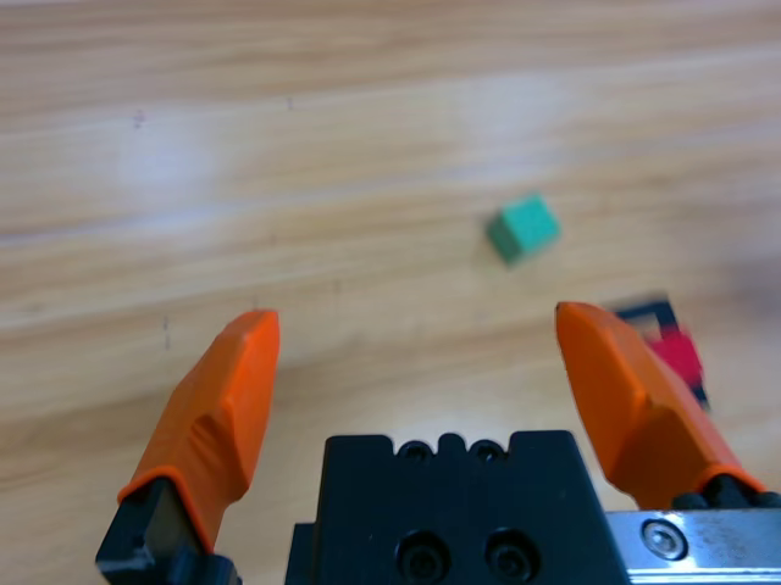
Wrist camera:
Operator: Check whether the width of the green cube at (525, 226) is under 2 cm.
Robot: No
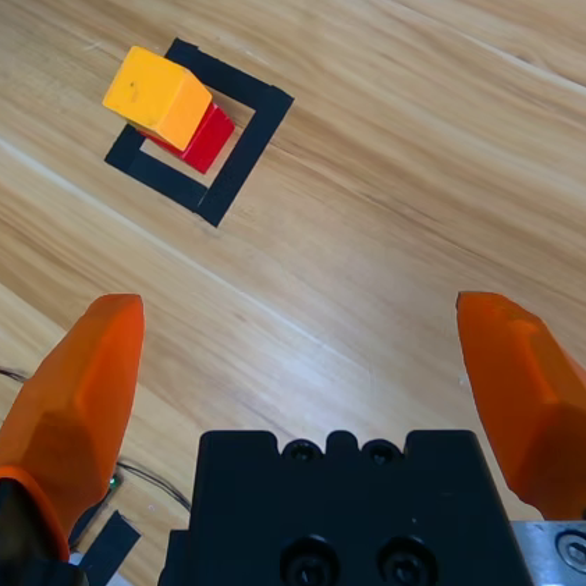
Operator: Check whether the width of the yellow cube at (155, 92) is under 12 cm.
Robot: Yes
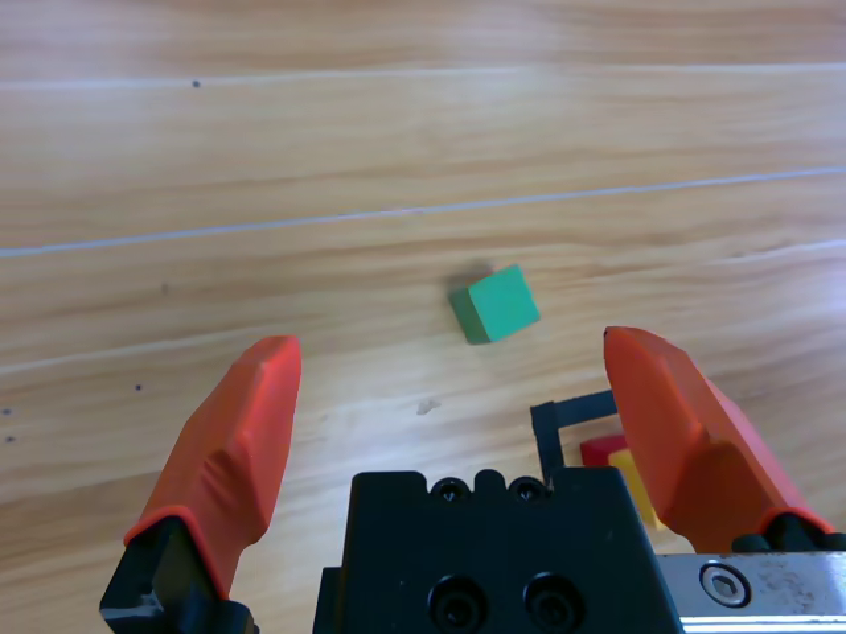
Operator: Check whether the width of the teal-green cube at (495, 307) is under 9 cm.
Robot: Yes
